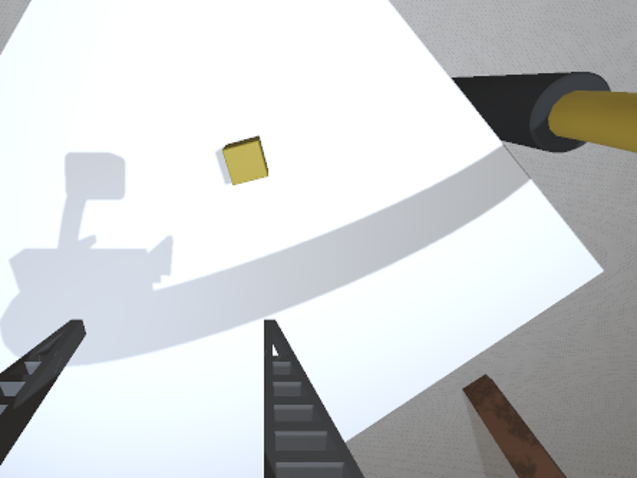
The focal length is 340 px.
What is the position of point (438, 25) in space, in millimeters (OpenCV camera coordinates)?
(390, -722, 1209)

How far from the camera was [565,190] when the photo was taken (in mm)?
1539

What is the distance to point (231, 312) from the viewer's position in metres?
0.517

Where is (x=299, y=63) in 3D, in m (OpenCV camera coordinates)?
(-0.025, -0.202, 0.390)

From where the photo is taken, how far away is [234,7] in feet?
1.167

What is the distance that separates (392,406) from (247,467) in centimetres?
30.6

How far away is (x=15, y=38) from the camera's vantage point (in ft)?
1.080

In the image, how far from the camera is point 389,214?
485 millimetres

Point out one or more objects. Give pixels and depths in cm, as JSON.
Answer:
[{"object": "cube", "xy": [246, 160], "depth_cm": 38.3}]

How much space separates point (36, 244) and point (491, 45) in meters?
1.452

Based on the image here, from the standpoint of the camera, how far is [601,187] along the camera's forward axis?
1555mm

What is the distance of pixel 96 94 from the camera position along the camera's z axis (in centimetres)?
36.6

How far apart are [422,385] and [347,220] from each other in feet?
1.107

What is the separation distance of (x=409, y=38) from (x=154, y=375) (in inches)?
24.07

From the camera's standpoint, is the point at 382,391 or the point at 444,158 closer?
the point at 444,158

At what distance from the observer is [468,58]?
126.9 centimetres

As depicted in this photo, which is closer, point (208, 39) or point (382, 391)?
point (208, 39)
